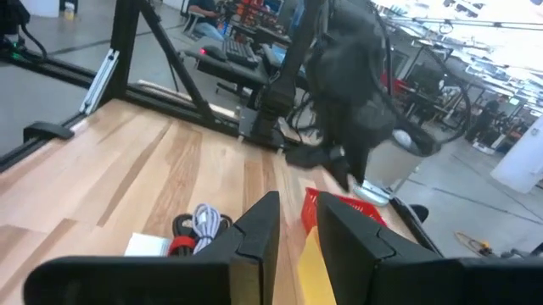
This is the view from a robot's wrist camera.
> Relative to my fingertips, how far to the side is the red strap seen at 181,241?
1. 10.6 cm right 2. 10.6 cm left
2.
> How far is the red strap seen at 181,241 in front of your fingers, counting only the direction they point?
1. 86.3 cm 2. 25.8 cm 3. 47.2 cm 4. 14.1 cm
4.
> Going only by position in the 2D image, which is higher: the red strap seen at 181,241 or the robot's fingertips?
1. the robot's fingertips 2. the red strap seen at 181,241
1.
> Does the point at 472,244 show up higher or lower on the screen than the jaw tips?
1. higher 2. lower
2.
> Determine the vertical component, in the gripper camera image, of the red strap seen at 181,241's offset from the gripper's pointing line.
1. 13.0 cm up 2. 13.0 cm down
2.
